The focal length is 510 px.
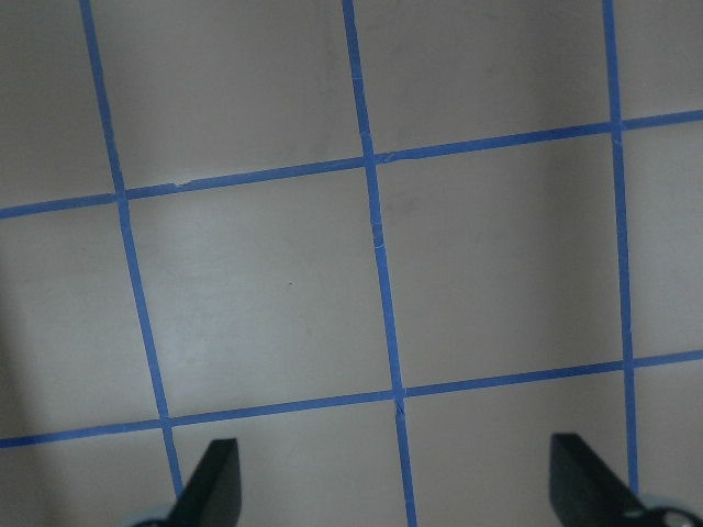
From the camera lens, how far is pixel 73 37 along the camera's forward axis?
479 millimetres

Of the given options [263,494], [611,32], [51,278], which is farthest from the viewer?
[263,494]

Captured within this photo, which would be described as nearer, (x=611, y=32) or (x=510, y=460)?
(x=611, y=32)

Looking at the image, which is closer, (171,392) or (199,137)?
(199,137)

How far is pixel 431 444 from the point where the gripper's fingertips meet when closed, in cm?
40.8

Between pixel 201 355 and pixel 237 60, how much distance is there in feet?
0.961

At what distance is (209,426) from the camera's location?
21.20 inches

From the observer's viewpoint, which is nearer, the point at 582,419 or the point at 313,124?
the point at 313,124

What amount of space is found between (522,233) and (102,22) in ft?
1.470

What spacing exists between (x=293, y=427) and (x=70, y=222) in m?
0.307

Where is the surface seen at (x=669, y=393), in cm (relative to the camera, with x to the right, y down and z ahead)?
(32.8, 13.5, 52.9)

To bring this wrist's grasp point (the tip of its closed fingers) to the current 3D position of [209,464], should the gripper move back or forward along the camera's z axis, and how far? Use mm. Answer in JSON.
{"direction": "back", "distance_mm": 32}

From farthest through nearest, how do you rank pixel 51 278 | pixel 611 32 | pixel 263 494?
1. pixel 263 494
2. pixel 51 278
3. pixel 611 32

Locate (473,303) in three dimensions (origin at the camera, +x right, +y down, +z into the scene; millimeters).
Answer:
(121, 40, 516)

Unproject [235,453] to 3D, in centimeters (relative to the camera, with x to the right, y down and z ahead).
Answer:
(-3.3, 5.3, 14.2)

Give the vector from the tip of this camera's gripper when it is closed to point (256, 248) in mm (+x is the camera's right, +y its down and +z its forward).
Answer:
(-109, -72, 349)

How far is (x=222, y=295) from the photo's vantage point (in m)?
0.517

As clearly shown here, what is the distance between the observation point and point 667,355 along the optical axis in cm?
52.3

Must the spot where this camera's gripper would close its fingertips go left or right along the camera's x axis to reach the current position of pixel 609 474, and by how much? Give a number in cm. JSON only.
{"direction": "right", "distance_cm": 4.9}

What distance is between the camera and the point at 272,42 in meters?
0.479

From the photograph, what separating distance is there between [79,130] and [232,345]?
25.7 centimetres

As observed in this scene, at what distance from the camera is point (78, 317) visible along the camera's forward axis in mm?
521

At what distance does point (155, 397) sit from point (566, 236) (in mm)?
450

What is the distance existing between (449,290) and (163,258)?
28.9 cm

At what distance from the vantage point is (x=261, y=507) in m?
0.552

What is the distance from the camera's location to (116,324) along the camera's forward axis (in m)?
0.522

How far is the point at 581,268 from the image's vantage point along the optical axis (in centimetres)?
50.9
